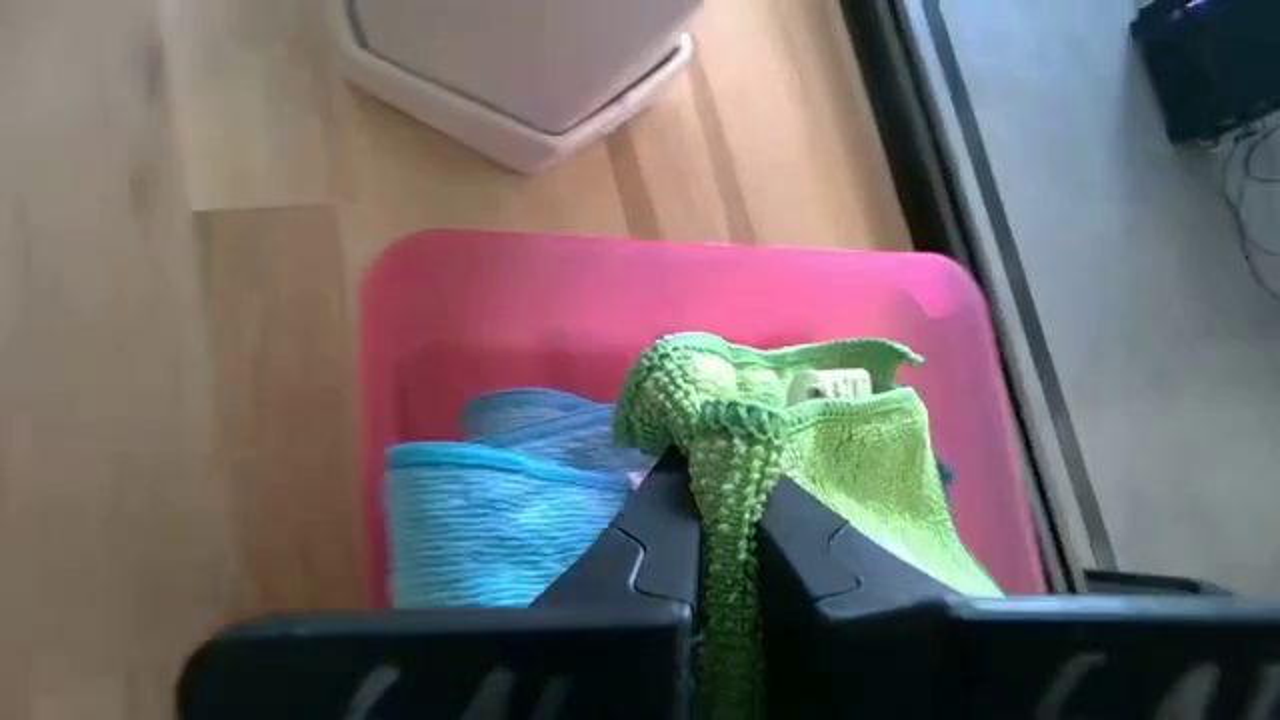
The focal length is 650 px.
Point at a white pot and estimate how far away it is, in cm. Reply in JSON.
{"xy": [525, 59], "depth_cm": 17.6}
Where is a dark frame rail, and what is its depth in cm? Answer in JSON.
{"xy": [935, 141], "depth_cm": 29.4}
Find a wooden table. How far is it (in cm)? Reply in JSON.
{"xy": [181, 301], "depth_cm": 17.9}
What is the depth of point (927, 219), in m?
0.293
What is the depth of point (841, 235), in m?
0.285
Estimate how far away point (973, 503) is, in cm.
21.6
